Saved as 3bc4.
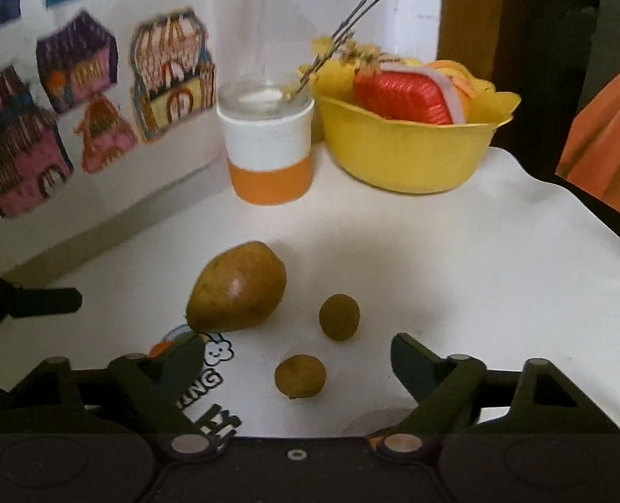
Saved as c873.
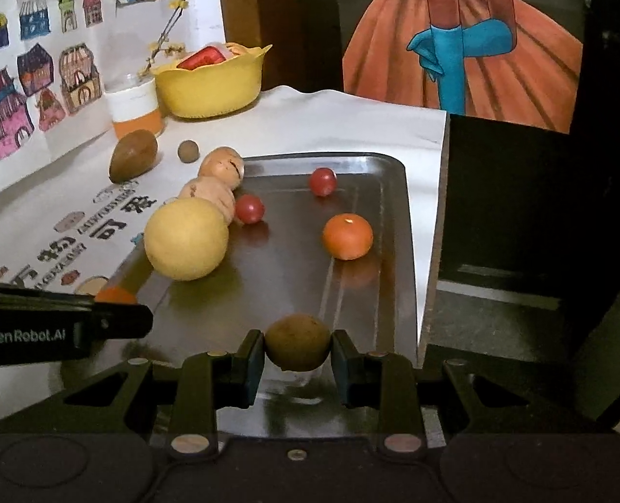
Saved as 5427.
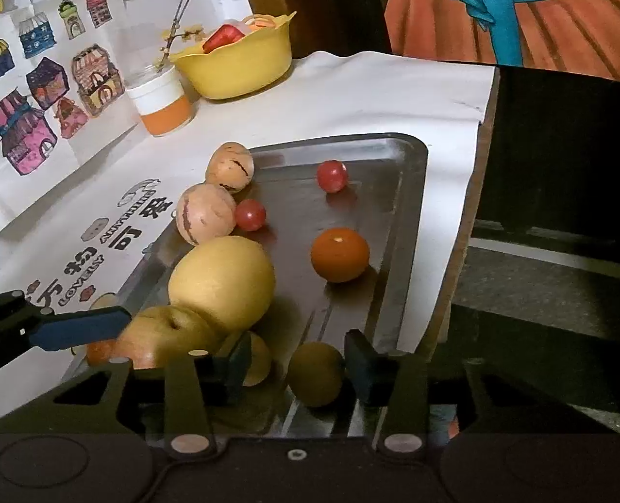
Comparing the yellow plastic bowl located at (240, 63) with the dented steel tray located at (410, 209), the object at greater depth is the yellow plastic bowl.
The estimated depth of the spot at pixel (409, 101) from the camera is 39.0 cm.
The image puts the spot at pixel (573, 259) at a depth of 87.1 cm.
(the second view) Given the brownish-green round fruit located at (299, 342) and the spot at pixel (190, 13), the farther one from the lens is the spot at pixel (190, 13).
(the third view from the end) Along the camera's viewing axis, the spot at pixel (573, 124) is 47.8 cm out.
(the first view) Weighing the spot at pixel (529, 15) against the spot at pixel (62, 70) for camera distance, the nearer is the spot at pixel (62, 70).
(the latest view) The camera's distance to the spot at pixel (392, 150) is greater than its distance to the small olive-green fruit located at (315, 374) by 14.1 cm.
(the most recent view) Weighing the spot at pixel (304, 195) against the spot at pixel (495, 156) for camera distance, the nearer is the spot at pixel (304, 195).
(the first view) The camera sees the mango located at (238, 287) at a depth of 21.6 cm.
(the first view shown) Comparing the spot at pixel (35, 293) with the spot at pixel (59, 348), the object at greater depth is the spot at pixel (59, 348).
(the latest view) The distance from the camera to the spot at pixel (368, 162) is 30.1 cm.
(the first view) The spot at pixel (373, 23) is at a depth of 39.4 cm.
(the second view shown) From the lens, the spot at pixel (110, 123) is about 50.6 cm away.
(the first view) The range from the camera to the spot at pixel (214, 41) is 27.1 cm.
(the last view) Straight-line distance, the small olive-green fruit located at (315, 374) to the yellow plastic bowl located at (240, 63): 46.8 cm.
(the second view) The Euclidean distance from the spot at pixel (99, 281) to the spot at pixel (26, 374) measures 9.9 cm.
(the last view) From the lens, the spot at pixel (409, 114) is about 36.3 cm away.
